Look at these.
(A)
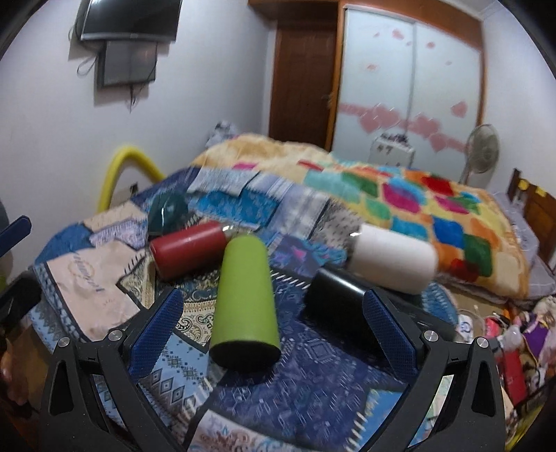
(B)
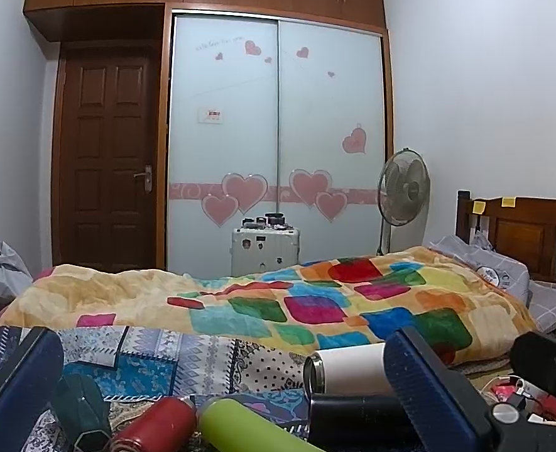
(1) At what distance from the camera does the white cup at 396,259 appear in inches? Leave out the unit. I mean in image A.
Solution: 9.8
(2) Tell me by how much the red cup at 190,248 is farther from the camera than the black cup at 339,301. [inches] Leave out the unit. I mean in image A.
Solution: 2.5
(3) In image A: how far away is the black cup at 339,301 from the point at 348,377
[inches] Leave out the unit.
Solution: 3.5
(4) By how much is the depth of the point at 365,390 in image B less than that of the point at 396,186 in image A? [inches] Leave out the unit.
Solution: 8.9
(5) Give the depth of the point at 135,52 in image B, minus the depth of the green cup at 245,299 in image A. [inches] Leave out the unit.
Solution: 98.9
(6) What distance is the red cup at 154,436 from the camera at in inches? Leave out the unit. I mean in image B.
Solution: 13.4
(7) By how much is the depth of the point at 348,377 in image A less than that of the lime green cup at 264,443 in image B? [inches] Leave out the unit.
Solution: 6.4
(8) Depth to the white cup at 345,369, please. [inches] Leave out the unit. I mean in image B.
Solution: 19.8
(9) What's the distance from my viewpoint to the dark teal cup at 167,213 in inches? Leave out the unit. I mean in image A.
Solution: 13.2
